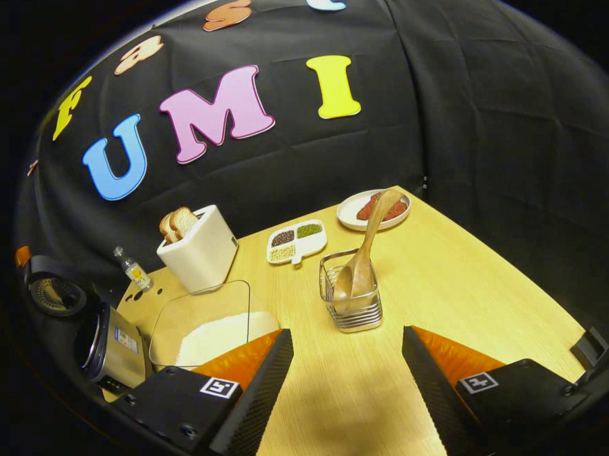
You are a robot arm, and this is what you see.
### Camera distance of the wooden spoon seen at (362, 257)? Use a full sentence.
The wooden spoon seen at (362, 257) lies at roughly 0.305 metres from the camera.

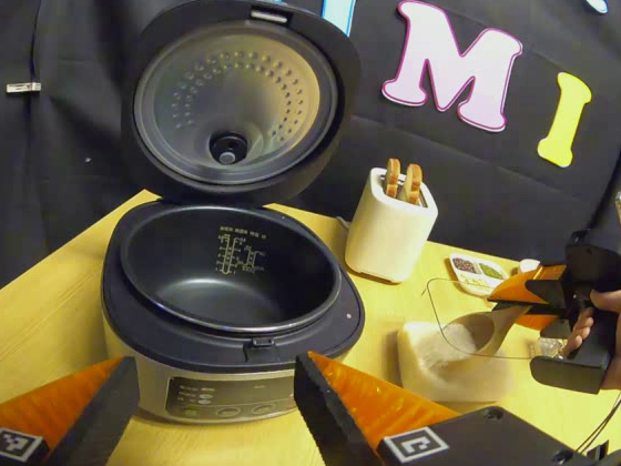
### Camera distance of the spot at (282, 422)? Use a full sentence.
The spot at (282, 422) lies at roughly 0.316 metres from the camera.

